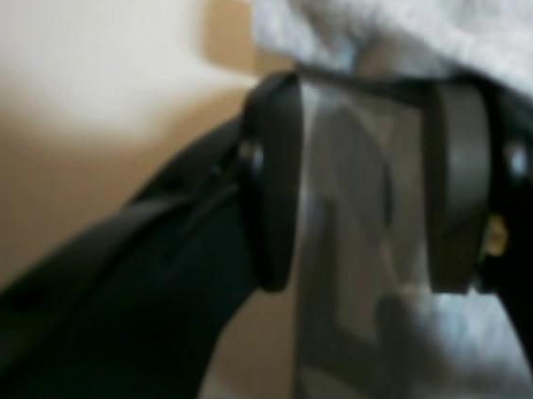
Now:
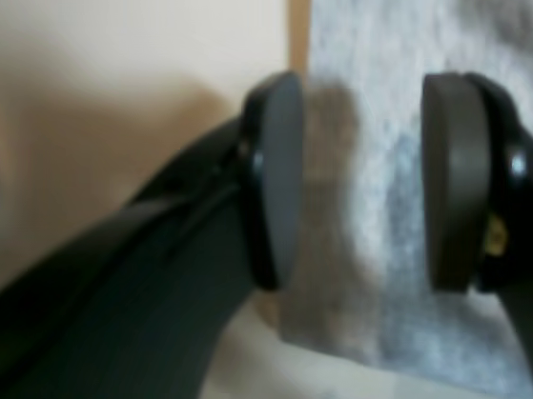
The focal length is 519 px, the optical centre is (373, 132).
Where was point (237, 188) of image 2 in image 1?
on the gripper
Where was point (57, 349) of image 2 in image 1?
on the gripper
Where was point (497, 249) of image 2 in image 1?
on the gripper
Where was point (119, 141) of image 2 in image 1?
out of view
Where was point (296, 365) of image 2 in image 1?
out of view
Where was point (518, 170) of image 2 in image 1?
on the gripper
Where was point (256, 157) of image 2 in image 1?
on the gripper
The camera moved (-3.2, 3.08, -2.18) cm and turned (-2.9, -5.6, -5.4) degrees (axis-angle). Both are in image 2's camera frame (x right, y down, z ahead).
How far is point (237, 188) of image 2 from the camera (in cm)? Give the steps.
In image 1: it moves with the camera, so can't triangulate
Depth by eye ≈ 8.8 cm
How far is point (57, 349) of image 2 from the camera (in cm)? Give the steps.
In image 1: it moves with the camera, so can't triangulate
Depth by eye ≈ 5.3 cm
